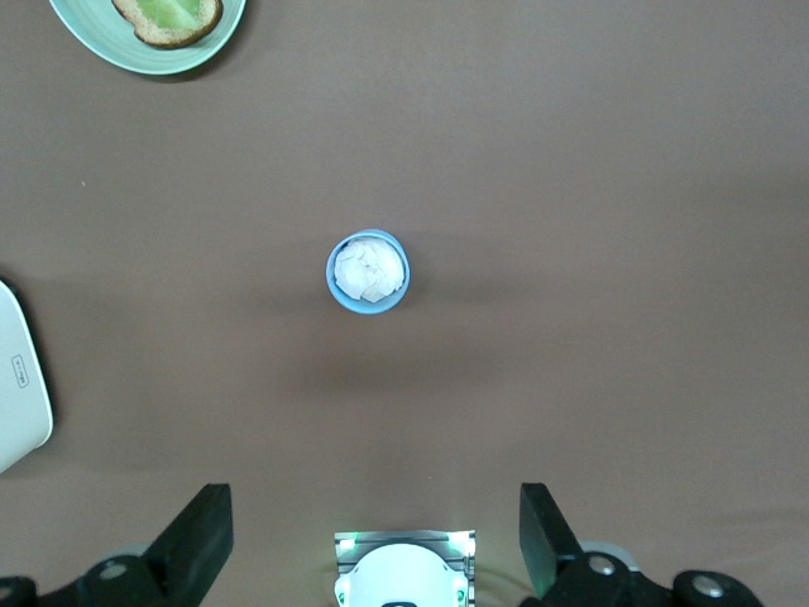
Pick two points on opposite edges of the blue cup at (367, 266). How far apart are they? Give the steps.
Actual size ≈ 8.2 cm
Opposite edges: (367, 229), (367, 314)
Size in the image = 314 - 229 = 85 px
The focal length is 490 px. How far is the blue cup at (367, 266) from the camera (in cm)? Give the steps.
Depth = focal length · actual size / size in the image = 490 · 8.2 / 85 = 47.3 cm
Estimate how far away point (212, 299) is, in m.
0.578
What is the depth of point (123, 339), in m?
0.592
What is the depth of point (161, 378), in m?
0.608
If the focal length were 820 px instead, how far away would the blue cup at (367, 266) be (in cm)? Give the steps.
Depth = focal length · actual size / size in the image = 820 · 8.2 / 85 = 79.1 cm
